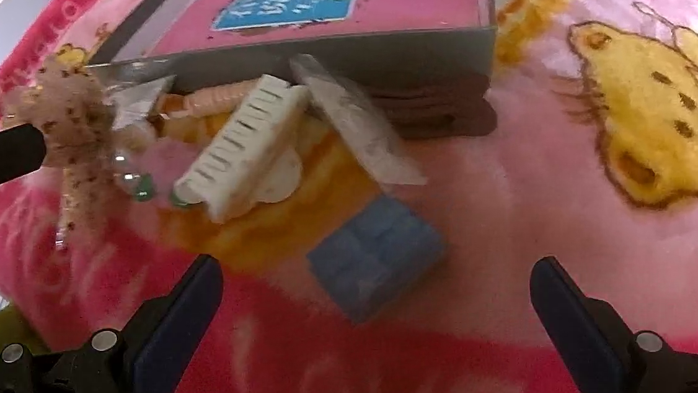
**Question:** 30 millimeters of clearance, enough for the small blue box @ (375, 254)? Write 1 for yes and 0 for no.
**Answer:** 0

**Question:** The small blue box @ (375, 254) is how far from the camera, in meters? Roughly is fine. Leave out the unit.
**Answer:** 0.13

